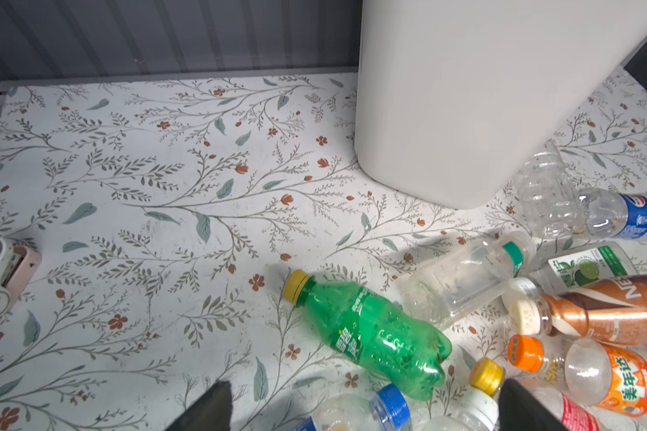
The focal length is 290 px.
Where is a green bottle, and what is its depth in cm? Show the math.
Location: (364, 326)
Edge pixels: (290, 277), (445, 377)
Span in pixels = sqrt((445 - 290)**2 + (377 - 277)**2) = 184 px
Actual span ~ 16.0 cm
Distance from the camera = focal length * actual span / span in pixels = 290 * 16.0 / 184 = 25.2 cm
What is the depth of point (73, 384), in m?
0.251
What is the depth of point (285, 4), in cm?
44.6
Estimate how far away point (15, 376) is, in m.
0.249
